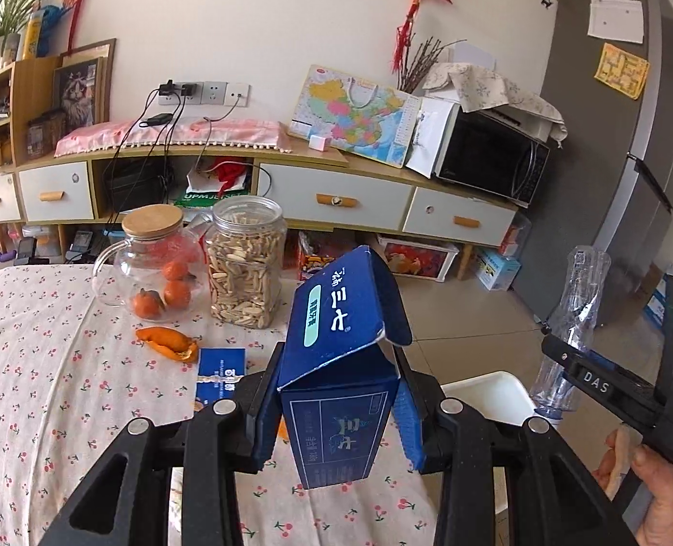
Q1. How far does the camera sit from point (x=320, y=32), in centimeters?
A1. Somewhere near 78.1 cm.

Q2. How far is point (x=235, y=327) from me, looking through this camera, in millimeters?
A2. Depth: 373 mm.

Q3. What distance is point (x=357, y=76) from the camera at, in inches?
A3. The camera is 34.8 in from point (x=357, y=76).

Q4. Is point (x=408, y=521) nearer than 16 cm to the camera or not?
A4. no

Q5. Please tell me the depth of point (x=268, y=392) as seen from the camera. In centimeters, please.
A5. Point (x=268, y=392) sits about 8.7 cm away.

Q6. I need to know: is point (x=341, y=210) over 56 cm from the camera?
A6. yes

